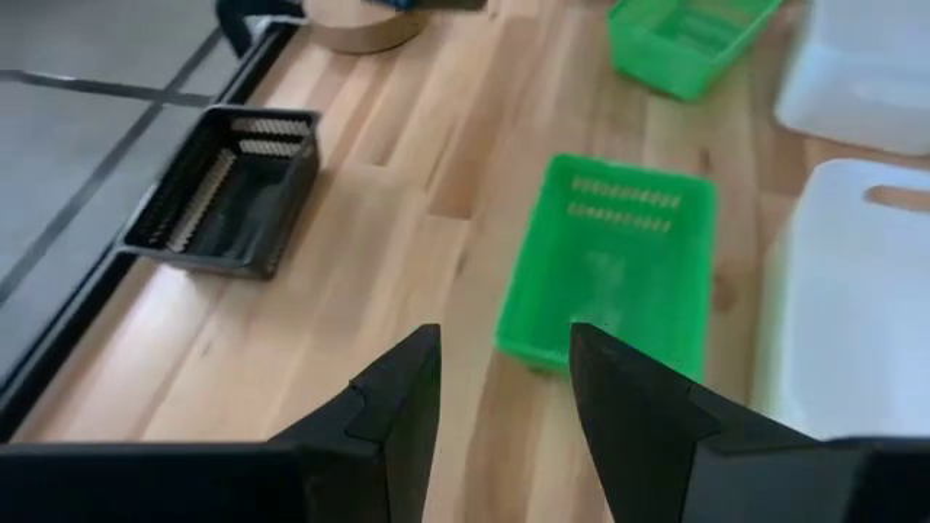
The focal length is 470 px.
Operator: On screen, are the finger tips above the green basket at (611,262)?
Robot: no
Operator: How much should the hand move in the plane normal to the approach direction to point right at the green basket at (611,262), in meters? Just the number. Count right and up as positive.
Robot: 0.097, -0.064
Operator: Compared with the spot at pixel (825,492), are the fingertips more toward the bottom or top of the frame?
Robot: top
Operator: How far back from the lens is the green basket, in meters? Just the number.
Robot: 0.358
